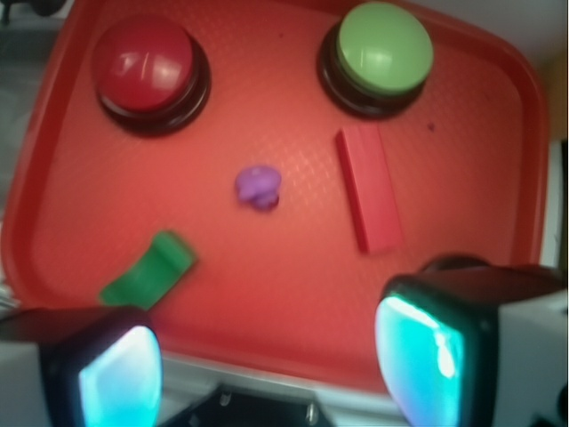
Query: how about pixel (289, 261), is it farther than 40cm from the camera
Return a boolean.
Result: False
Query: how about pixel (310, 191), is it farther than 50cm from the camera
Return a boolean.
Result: False
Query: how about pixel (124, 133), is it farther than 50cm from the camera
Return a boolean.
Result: False
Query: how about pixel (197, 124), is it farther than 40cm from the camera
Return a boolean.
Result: False
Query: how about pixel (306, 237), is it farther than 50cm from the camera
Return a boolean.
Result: False
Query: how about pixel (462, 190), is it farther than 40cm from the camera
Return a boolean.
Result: False
